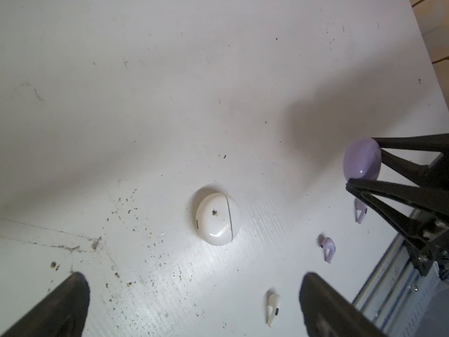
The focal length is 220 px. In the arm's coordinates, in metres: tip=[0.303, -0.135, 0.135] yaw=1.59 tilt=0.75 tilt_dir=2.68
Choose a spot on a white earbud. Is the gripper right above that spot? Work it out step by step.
White earbud: at (274, 299)
Going straight down, the gripper lands at: (139, 241)
Offset right in the picture ≈ 0.155 m
Offset up in the picture ≈ -0.068 m
Picture right, in the arm's axes = (cos(yaw), sin(yaw)) = (cos(1.59), sin(1.59)) = (-0.019, 1.000)
Picture up, in the arm's axes = (-sin(yaw), cos(yaw)) = (-1.000, -0.019)
Move = offset right × picture right + offset up × picture up = 0.155 × (-0.019, 1.000) + (-0.068) × (-1.000, -0.019) = (0.065, 0.156) m
New position = tip + move = (0.303, -0.135) + (0.065, 0.156) = (0.368, 0.021) m
Length of the move = √(0.065² + 0.156²) = 0.169 m
Lined up (within 0.02 m)? 0.169 ≥ 0.02, so no
